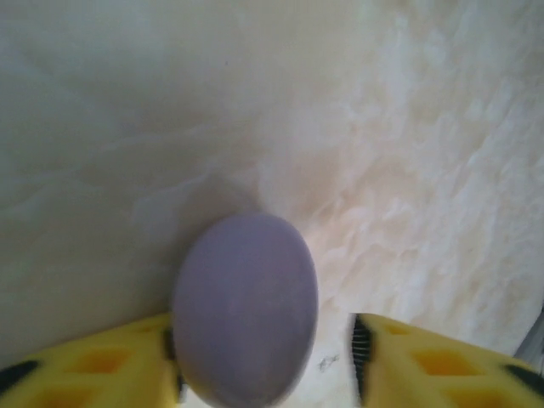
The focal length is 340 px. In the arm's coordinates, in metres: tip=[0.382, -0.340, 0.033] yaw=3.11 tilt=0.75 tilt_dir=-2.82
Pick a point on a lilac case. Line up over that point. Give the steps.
Lilac case: at (245, 306)
Spot straight below the gripper: (269, 328)
Gap right in the picture ≈ -0.016 m
Gap up in the picture ≈ 0.017 m
Picture right, in the arm's axes = (cos(yaw), sin(yaw)) = (cos(3.11), sin(3.11)) = (-1.000, 0.032)
Picture up, in the arm's axes = (-sin(yaw), cos(yaw)) = (-0.032, -1.000)
Move = gap right * picture right + gap up * picture up = -0.016 * (-1.000, 0.032) + 0.017 * (-0.032, -1.000) = (0.015, -0.018) m
Goal = tip + move = (0.382, -0.340) + (0.015, -0.018) = (0.397, -0.358) m
Length of the move = sqrt(0.015^2 + (-0.018)^2) = 0.023 m
Lined up before the move (within 0.02 m)? 0.023 >= 0.02, so no
